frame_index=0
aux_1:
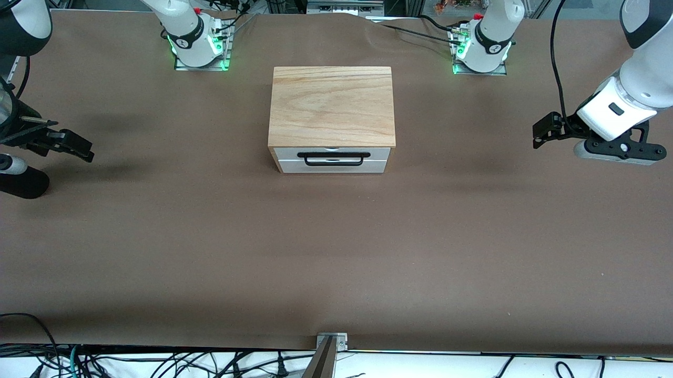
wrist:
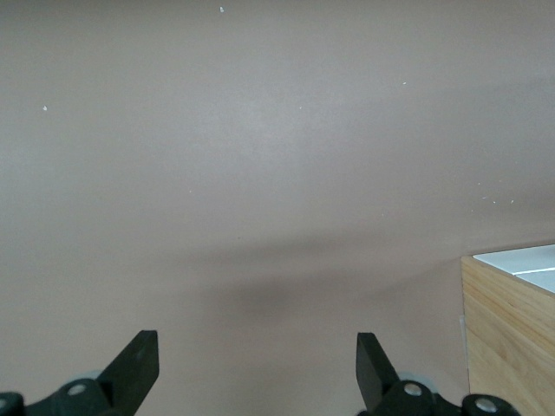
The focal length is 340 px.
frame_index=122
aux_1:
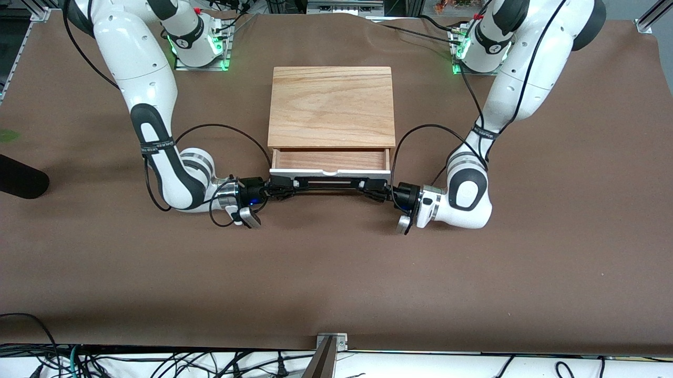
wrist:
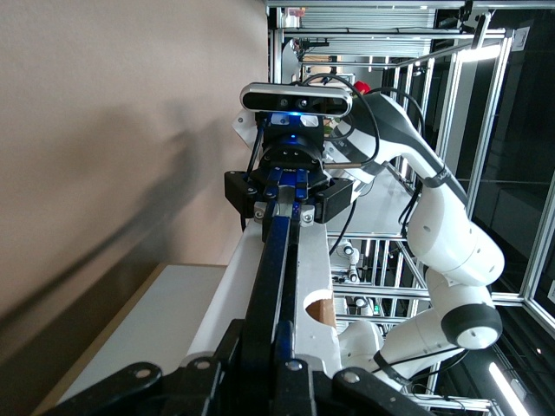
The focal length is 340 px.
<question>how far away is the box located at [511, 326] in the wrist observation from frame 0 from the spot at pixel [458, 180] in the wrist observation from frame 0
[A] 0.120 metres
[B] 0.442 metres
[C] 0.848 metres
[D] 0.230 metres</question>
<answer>[D] 0.230 metres</answer>
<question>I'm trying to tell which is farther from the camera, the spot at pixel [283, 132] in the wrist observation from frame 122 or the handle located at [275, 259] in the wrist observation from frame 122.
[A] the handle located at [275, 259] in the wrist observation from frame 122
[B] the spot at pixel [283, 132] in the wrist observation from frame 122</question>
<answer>[B] the spot at pixel [283, 132] in the wrist observation from frame 122</answer>
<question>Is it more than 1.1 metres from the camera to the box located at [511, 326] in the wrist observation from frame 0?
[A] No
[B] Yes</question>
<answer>[A] No</answer>
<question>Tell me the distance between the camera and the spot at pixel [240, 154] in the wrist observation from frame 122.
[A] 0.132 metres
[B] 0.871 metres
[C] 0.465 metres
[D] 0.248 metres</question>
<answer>[B] 0.871 metres</answer>
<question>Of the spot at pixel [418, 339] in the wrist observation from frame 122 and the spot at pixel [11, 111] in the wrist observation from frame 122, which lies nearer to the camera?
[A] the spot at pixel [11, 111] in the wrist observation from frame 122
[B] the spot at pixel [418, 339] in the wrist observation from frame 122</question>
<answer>[A] the spot at pixel [11, 111] in the wrist observation from frame 122</answer>
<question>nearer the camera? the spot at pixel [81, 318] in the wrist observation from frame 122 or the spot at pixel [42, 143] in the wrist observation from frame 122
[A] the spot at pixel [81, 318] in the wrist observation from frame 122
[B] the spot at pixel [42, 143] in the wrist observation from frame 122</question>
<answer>[B] the spot at pixel [42, 143] in the wrist observation from frame 122</answer>
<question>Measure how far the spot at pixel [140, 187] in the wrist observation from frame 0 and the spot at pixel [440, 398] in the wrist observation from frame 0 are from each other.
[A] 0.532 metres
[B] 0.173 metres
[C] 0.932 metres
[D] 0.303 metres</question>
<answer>[A] 0.532 metres</answer>
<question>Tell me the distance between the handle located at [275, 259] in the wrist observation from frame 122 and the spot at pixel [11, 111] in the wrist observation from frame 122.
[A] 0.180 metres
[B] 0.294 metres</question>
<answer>[A] 0.180 metres</answer>
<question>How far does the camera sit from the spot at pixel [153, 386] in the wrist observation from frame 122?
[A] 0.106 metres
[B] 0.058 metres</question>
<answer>[A] 0.106 metres</answer>
